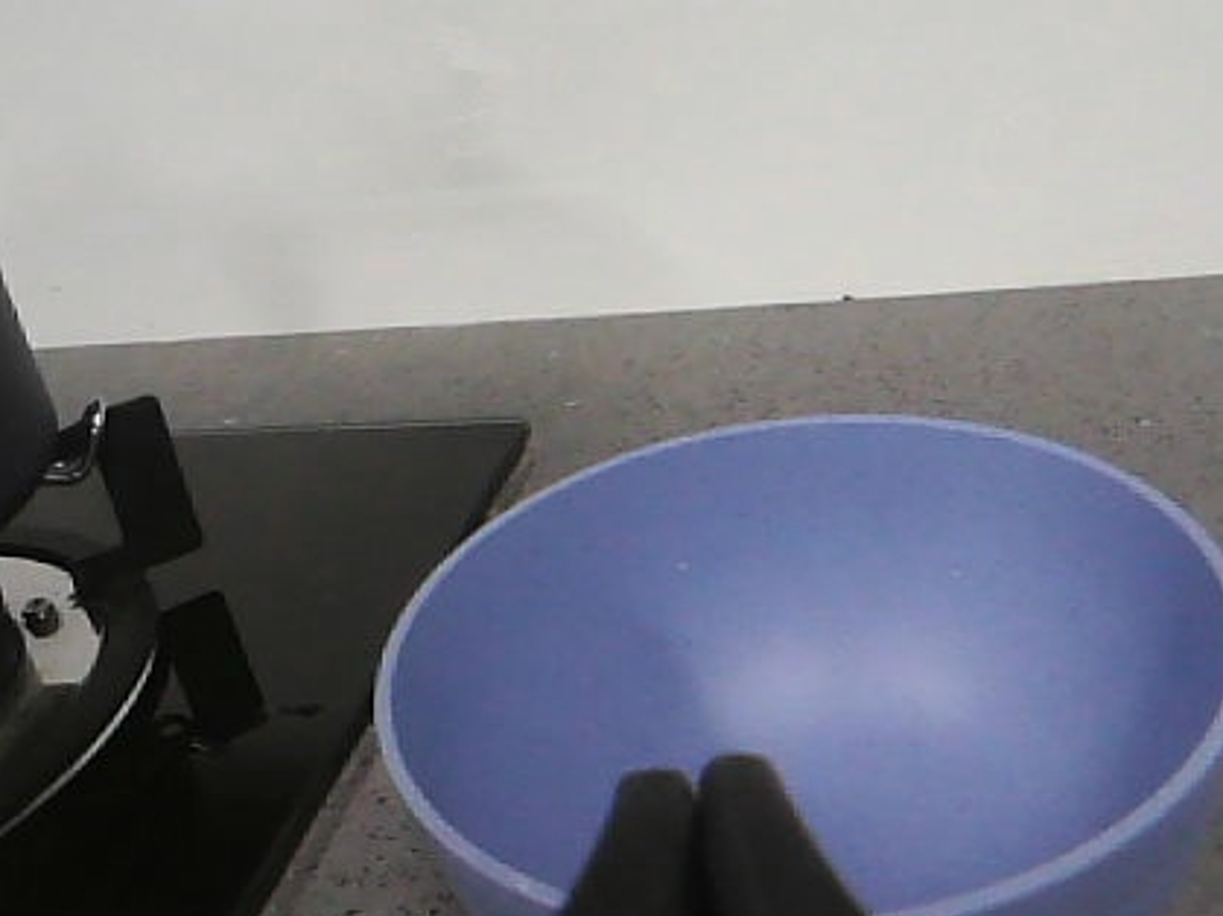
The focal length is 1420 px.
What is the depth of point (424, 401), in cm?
52.7
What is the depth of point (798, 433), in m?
0.312
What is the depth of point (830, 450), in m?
0.312
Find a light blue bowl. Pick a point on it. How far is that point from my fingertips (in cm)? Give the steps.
Where the fingertips would meet: pixel (711, 871), depth ≈ 11.7 cm
Light blue bowl: pixel (973, 637), depth ≈ 30.8 cm
Ahead = object depth − fingertip depth = 30.8 − 11.7 = 19.1 cm
Right of the fingertips ≈ 5.8 cm
Down from the fingertips ≈ 0.1 cm
Total distance = √(ahead² + right² + down²) = √(19.1² + 5.8² + 0.1²) = 20.0 cm
